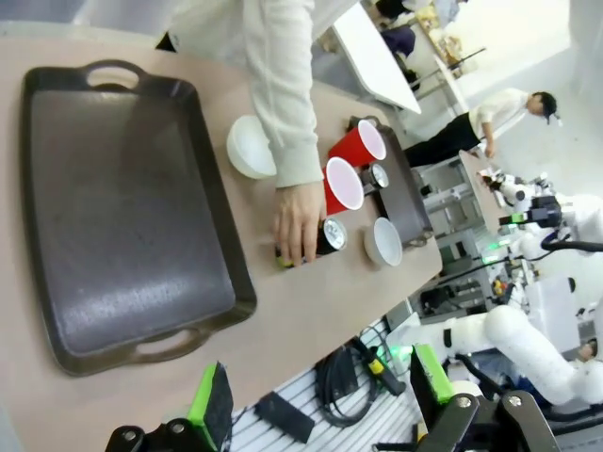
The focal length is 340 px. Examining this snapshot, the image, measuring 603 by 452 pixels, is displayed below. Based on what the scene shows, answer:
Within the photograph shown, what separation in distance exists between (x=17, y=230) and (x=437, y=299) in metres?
2.878

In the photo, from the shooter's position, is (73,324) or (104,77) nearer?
(73,324)

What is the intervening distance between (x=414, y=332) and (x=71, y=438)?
0.986m

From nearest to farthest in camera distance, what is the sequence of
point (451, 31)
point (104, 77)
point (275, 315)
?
point (104, 77), point (275, 315), point (451, 31)

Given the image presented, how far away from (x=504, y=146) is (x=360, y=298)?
3.831m

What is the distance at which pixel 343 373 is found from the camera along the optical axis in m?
0.786

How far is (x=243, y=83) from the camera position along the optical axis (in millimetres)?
706

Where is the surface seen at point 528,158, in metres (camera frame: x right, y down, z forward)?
(2.796, -0.894, 3.364)

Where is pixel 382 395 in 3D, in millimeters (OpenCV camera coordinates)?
(253, 469, 894)

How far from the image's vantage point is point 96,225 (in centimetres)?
36.2

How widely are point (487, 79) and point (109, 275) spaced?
4.139 metres

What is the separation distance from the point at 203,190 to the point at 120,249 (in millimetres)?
179

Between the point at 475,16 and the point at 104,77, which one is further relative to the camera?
the point at 475,16

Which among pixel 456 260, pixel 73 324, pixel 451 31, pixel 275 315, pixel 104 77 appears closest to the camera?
pixel 73 324

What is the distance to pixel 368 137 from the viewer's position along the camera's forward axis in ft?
2.409

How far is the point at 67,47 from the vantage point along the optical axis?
1.255 feet

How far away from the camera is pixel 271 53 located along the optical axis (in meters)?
0.464

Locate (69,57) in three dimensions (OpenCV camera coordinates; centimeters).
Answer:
(-33.6, -26.2, 38.3)

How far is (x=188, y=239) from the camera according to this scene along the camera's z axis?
46.9 centimetres

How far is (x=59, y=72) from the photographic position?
0.351 meters

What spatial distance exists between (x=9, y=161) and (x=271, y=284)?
1.473ft

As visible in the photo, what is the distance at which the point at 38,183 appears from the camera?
31.8 cm
